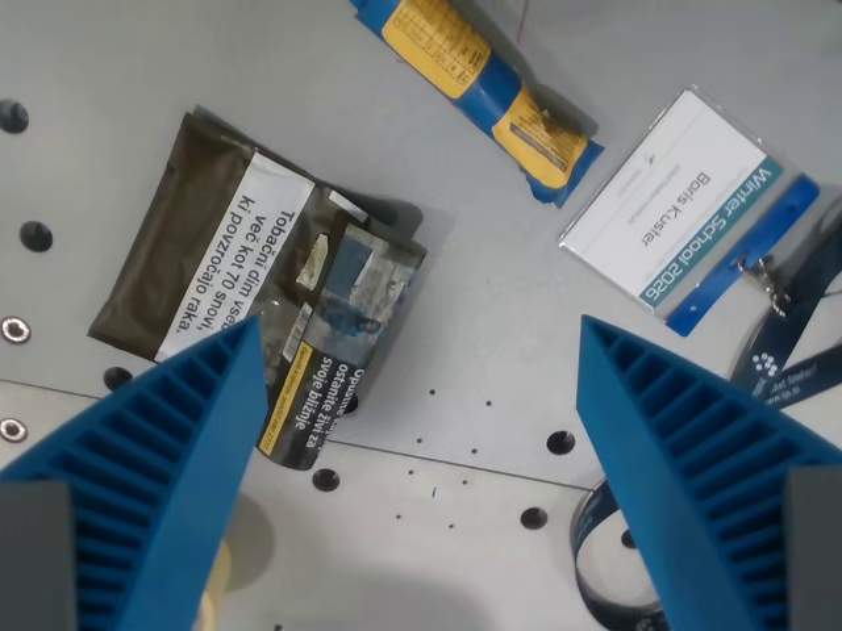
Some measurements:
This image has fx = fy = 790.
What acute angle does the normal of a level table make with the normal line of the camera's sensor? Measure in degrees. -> 24°
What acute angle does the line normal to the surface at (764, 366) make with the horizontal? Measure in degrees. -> 48°
